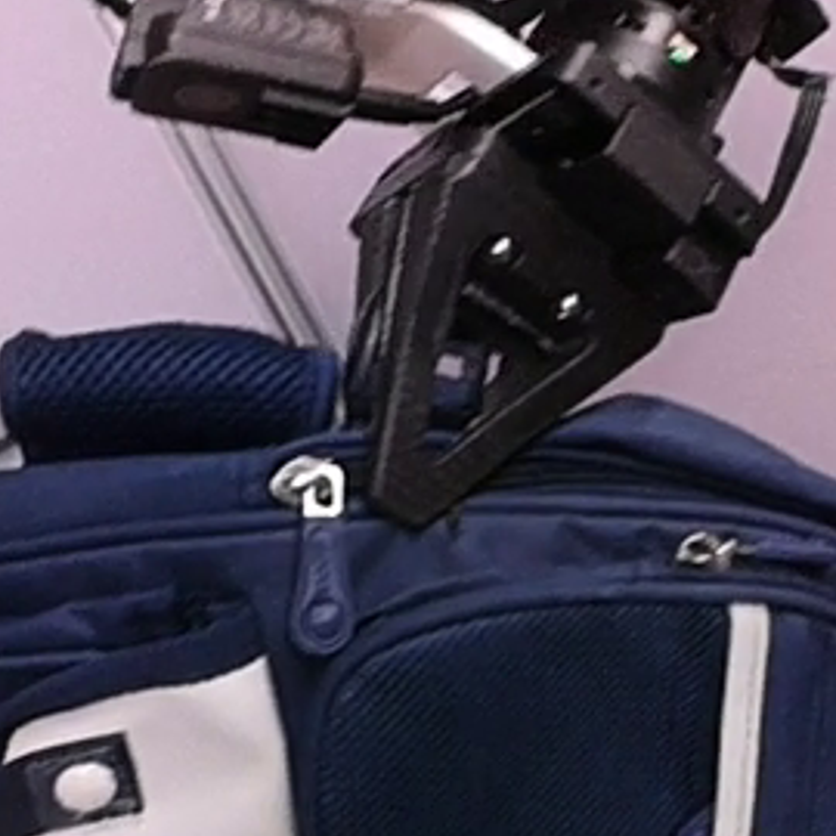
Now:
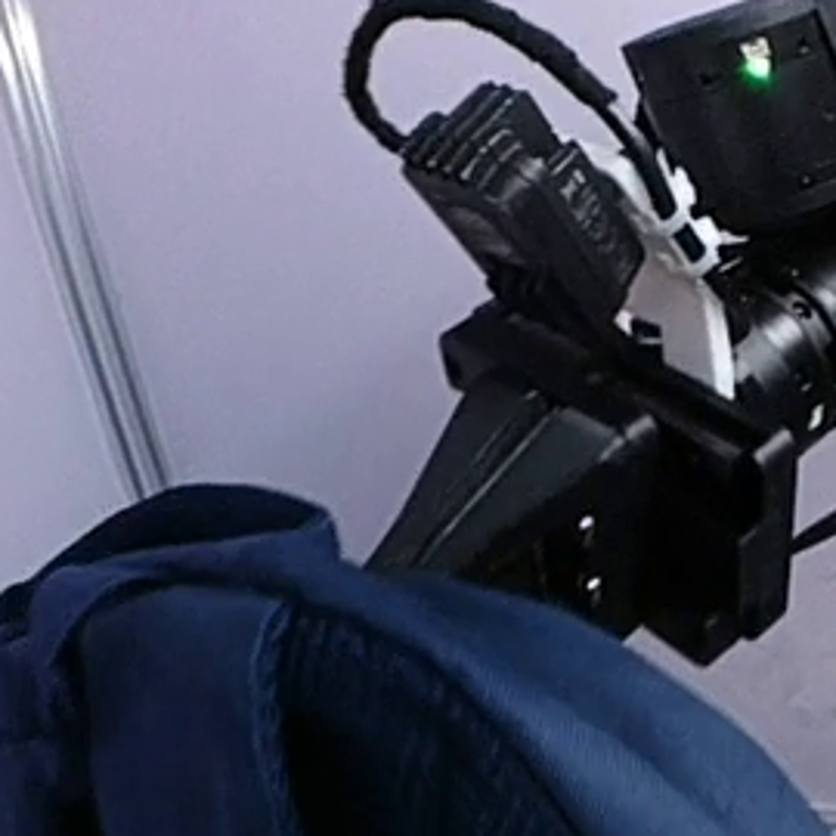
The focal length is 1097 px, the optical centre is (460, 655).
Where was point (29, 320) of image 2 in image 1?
[134, 171]
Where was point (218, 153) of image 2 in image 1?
out of view
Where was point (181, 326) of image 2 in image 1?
hidden
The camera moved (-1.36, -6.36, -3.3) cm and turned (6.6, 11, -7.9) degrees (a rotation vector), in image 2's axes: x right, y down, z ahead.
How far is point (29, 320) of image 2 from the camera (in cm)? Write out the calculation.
In image 1: (134, 171)
Lens distortion: too large to triangulate
Depth ≈ 74.9 cm
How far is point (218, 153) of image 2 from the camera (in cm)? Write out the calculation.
In image 1: out of view, so can't triangulate
Depth ≈ 70.6 cm
